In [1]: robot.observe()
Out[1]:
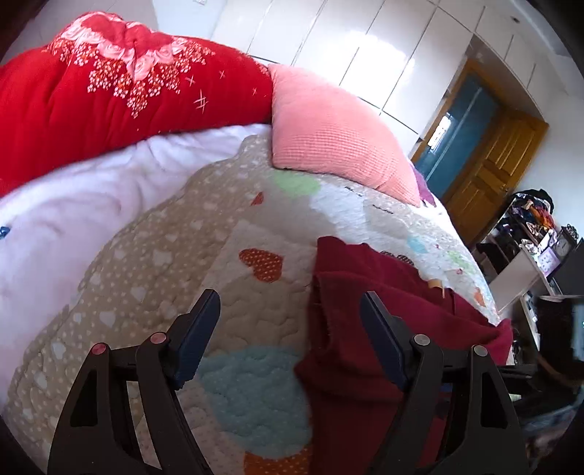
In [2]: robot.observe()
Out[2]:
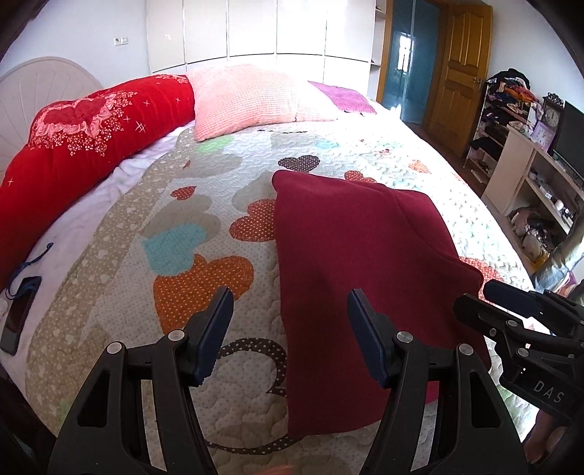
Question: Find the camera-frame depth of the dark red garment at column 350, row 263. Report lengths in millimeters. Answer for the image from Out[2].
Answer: 172 mm

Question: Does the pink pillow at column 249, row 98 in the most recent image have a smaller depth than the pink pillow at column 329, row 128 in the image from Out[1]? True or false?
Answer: false

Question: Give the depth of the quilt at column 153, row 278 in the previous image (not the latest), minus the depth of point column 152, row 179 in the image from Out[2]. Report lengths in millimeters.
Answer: -219 mm

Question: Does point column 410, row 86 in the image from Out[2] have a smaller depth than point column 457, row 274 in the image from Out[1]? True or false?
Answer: false

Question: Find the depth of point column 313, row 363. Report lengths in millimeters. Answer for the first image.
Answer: 148 mm

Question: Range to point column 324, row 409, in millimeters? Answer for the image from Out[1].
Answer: 126 mm

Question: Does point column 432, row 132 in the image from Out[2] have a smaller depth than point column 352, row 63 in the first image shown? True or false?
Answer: false

